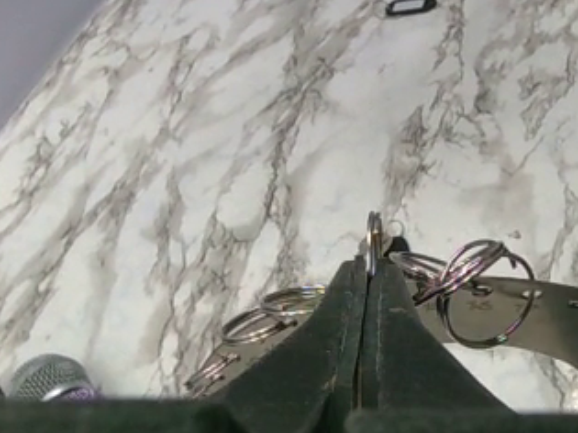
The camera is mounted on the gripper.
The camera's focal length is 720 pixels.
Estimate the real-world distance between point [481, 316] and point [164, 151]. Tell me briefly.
The actual distance between point [481, 316] and point [164, 151] is close to 21.3 inches.

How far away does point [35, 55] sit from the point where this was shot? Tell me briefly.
Point [35, 55] has a depth from the camera of 34.6 inches.

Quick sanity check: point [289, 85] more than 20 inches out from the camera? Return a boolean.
true

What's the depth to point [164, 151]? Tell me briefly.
The range from the camera to point [164, 151] is 26.2 inches.

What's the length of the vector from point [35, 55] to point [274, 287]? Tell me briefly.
Measured in 3D, the distance from point [35, 55] to point [274, 287] is 20.7 inches.

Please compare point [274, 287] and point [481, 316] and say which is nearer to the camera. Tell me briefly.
Out of point [274, 287] and point [481, 316], closest to the camera is point [481, 316].

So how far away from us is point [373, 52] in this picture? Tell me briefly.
From where the picture was taken, point [373, 52] is about 24.3 inches away.

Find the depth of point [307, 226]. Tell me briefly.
From the viewpoint of this photo, point [307, 226] is 20.6 inches away.

